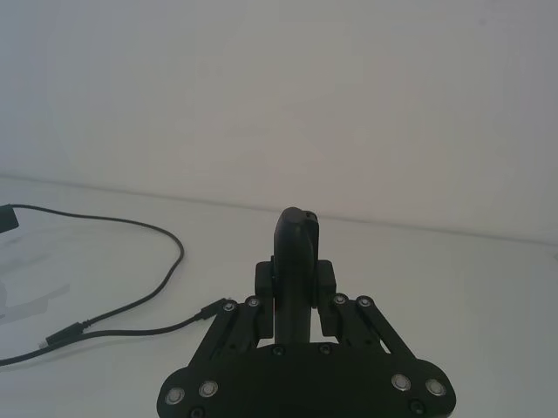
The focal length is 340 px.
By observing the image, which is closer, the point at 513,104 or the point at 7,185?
the point at 513,104

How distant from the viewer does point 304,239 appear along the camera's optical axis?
15.4 cm

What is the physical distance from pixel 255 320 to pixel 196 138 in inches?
18.96

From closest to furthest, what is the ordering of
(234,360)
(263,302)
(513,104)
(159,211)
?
(234,360) < (263,302) < (513,104) < (159,211)

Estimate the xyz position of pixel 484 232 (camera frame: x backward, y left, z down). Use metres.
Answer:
(-0.531, -0.318, 0.037)

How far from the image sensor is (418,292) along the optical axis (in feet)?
1.259

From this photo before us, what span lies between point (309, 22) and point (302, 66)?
0.057 metres

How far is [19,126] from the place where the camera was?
0.645 meters

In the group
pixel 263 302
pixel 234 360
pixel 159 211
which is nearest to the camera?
pixel 234 360

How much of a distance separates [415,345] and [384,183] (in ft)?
0.909

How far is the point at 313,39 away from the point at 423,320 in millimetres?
379

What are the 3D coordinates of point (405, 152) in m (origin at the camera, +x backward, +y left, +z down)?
(-0.506, -0.185, -0.083)

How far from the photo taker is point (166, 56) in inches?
20.59

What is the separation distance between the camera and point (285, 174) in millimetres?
570

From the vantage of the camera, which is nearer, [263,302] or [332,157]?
[263,302]

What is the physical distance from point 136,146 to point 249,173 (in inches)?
8.45

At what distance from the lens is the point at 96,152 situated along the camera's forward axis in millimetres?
635

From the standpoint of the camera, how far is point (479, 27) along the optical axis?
1.370 ft

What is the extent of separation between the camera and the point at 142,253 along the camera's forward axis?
0.438 meters

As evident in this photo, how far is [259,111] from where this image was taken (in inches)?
20.86

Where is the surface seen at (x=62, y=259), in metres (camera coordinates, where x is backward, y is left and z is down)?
(-0.426, 0.274, 0.064)

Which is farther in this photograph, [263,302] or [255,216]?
[255,216]

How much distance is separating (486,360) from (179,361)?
27.2 cm
